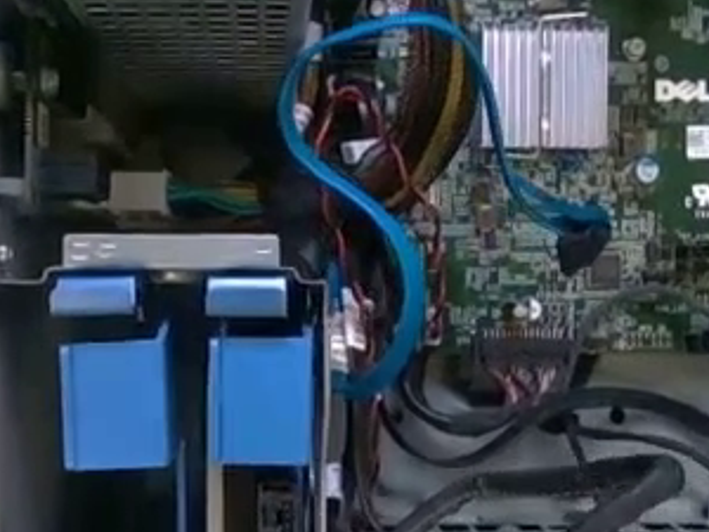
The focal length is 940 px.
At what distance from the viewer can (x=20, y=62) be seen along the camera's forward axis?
0.641 ft

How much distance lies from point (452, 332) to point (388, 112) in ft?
0.264

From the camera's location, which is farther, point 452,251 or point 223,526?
point 452,251

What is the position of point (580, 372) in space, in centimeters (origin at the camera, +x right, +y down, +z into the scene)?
(7.9, 3.8, 33.8)

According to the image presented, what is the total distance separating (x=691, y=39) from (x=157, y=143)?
0.187 meters

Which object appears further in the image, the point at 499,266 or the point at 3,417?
the point at 499,266

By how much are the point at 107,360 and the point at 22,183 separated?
0.042 metres

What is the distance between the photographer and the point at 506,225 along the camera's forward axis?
0.328m

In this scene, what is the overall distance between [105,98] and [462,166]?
13.5 cm

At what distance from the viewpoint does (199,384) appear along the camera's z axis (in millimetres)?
196

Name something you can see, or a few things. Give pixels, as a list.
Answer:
- blue wire (393, 230)

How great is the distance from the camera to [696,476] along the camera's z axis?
0.340m

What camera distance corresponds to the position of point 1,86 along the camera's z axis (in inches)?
7.24

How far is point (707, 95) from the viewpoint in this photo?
0.336 m

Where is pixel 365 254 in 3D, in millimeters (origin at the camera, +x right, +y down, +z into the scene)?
(2, -3, 262)

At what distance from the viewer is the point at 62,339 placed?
0.614ft

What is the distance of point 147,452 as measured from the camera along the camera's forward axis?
18.3 centimetres

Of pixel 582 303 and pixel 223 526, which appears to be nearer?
pixel 223 526
